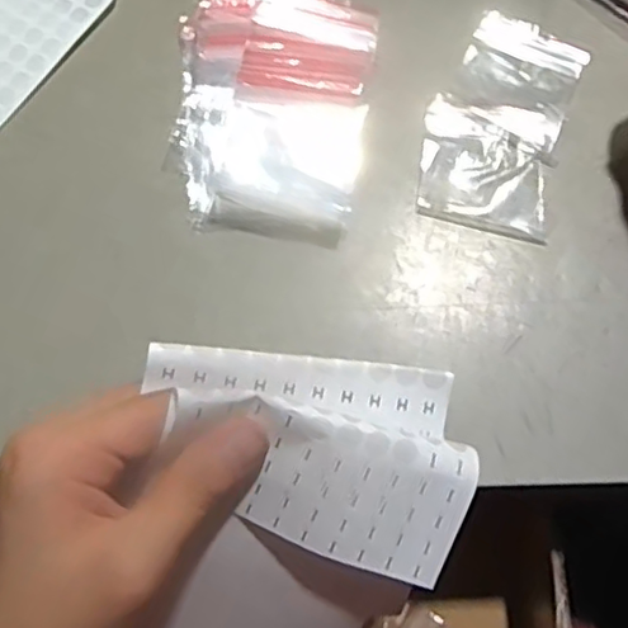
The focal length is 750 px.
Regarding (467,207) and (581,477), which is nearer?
(581,477)

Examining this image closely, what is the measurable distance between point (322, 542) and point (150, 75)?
238 mm

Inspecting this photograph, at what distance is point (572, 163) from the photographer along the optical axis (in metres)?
0.358

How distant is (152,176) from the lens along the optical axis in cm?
36.0

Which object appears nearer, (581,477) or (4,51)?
(581,477)

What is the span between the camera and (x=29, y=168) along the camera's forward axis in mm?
362

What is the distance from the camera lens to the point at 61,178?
0.360m

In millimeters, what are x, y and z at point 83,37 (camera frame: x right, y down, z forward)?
(-121, -146, 380)

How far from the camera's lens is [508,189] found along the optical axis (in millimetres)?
358

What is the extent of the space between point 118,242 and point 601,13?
0.904 ft

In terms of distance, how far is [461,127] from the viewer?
365mm

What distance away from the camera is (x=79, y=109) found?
36.9 centimetres

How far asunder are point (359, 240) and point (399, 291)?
3.0 cm

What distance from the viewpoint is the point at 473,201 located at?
357mm

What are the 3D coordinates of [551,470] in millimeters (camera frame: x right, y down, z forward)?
(100, 64, 323)

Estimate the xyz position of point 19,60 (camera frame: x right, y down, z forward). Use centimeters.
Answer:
(-15.3, -13.3, 37.8)

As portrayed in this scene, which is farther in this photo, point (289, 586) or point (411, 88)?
point (411, 88)

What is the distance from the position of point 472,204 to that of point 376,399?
11.4 cm

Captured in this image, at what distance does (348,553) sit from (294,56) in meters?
0.228

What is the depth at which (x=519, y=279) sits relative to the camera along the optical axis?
34.7cm

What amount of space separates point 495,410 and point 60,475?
18.1 centimetres
